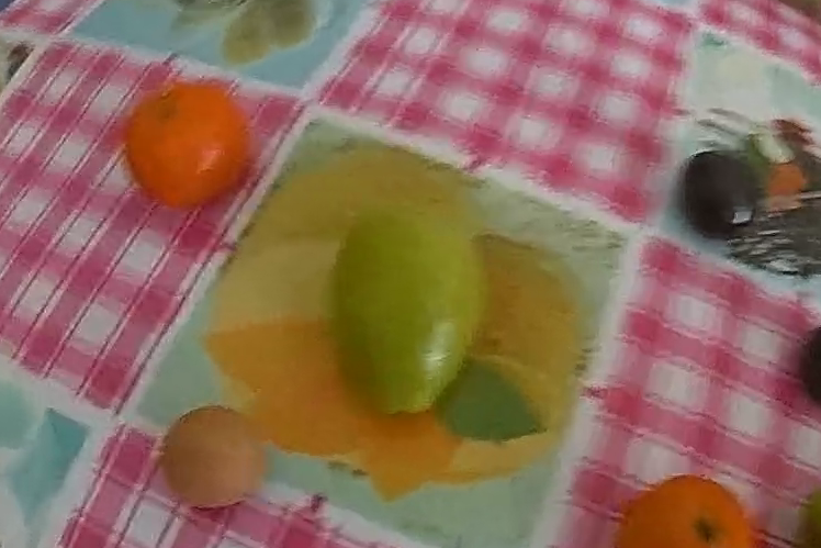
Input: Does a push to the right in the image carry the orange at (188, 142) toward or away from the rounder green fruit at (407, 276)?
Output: toward
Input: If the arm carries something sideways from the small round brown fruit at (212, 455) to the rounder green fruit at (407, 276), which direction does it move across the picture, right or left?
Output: right
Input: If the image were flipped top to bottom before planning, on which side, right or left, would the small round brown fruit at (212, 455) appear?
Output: left
